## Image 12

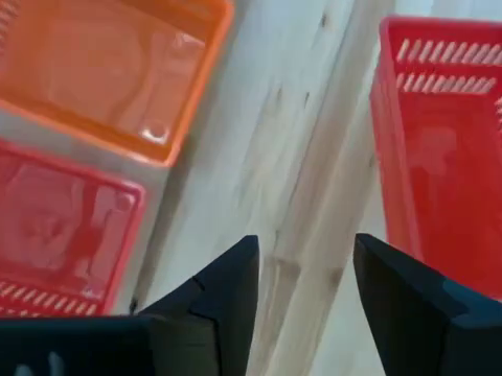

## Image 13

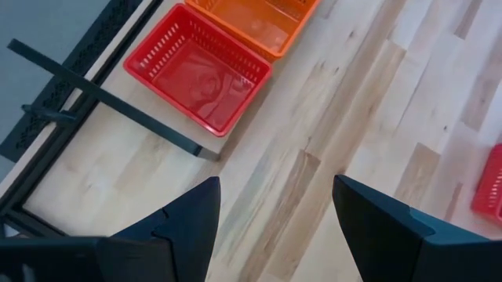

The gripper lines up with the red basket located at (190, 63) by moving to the left.
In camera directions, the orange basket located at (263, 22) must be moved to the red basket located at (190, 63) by 4.3 inches to the left, 2.8 inches down and 0.8 inches back.
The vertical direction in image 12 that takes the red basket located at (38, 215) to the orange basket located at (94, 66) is up.
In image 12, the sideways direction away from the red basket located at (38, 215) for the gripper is right.
